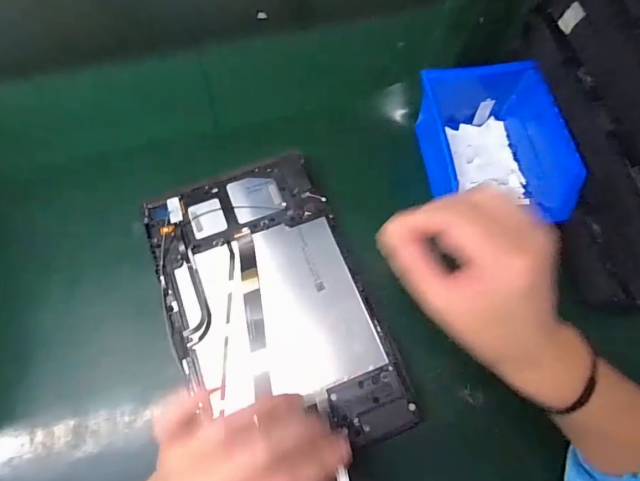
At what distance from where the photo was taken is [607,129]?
28.5 cm

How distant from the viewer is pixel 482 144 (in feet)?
1.265

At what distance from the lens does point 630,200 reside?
277 mm

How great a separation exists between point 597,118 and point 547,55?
79 mm

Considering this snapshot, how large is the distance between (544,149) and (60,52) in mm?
674

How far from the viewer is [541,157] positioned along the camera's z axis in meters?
0.350

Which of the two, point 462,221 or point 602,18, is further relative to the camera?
point 602,18

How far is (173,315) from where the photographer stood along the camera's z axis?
0.305 metres

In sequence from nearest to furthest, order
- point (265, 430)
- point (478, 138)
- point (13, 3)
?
point (265, 430), point (478, 138), point (13, 3)

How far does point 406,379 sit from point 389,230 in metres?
0.122

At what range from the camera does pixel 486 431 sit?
0.994 feet

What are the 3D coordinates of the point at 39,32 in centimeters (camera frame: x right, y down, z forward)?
(-40.3, -29.9, 57.2)

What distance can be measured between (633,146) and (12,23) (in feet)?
2.397

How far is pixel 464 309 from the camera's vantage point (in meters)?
0.225

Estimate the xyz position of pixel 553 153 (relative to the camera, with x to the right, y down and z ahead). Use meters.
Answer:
(0.196, -0.073, 0.335)

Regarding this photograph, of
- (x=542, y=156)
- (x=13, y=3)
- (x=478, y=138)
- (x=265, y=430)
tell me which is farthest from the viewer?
(x=13, y=3)

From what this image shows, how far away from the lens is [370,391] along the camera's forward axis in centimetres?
28.5

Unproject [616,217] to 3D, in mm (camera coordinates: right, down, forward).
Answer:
(215, -17, 289)

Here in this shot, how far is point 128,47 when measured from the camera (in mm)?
647

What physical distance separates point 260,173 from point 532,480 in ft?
1.045

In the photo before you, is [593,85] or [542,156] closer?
[593,85]

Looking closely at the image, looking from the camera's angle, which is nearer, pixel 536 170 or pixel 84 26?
pixel 536 170

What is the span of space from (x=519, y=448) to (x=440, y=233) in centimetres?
19.3
